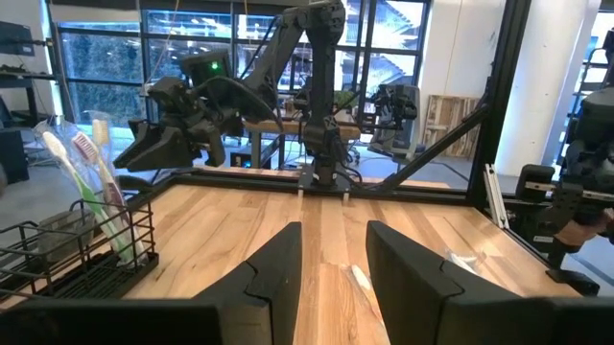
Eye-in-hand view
Would the hand remain short of the toothbrush at (56, 148) following a 0.1 m forward move along its axis? -> yes
How far to the left or right of where the gripper is pointing is the toothbrush at (56, 148) (m)? -> left by 0.286 m
